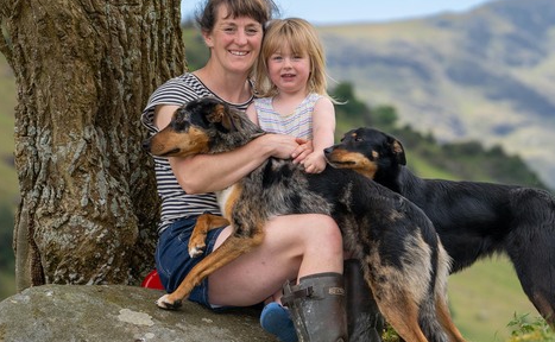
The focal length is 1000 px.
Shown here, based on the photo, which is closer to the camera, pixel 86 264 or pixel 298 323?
pixel 298 323

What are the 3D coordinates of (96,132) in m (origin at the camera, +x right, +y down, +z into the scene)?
(-1.45, -0.31, 8.06)

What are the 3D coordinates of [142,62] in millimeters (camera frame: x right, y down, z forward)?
(-1102, -885, 8169)

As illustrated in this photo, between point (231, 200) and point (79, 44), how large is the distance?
6.53ft

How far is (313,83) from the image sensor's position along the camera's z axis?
7512 millimetres

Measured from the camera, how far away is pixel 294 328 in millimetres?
7070

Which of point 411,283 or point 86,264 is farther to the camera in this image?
point 86,264

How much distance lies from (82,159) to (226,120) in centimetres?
154

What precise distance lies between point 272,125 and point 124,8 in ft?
5.44

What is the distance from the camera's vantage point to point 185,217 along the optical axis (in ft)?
24.1

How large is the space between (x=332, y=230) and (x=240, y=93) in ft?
5.24

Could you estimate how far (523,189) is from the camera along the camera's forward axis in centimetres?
773

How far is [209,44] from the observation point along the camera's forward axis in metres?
7.55

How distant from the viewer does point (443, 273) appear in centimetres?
689

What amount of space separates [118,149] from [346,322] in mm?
2544

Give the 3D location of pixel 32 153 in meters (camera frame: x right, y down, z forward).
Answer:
(-1.98, -0.14, 8.18)

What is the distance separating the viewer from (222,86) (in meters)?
7.59

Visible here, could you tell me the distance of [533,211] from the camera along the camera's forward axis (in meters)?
7.56

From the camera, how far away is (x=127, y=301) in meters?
7.14

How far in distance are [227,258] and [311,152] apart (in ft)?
3.16

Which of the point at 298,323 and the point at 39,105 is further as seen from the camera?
the point at 39,105
